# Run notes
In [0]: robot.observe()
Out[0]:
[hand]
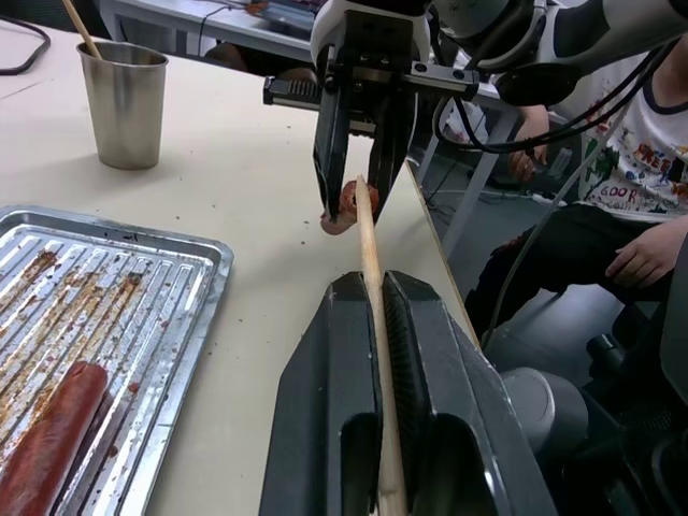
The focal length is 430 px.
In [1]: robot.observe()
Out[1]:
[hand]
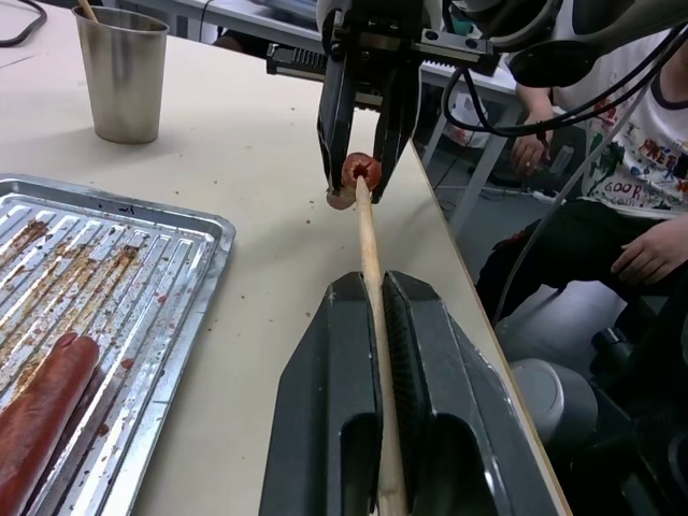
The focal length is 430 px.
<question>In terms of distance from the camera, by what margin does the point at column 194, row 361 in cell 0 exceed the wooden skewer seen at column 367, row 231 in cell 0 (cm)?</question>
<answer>By about 6.7cm.</answer>
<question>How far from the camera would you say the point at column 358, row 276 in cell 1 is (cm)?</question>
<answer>Maybe 9.1cm.</answer>
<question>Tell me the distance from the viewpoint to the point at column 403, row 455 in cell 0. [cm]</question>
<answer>I'd estimate 6.7cm.</answer>
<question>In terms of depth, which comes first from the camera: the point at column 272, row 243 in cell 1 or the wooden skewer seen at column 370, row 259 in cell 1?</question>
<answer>The nearer one is the wooden skewer seen at column 370, row 259 in cell 1.</answer>
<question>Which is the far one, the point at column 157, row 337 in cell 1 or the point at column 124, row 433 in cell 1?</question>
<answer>It's the point at column 157, row 337 in cell 1.</answer>
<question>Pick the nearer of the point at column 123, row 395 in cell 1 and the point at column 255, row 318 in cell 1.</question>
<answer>The point at column 123, row 395 in cell 1 is the nearer one.</answer>
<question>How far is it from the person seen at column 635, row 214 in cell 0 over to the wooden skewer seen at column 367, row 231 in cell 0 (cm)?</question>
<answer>Looks like 129.0cm.</answer>
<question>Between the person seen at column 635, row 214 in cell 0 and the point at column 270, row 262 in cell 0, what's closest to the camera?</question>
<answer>The point at column 270, row 262 in cell 0 is closer to the camera.</answer>
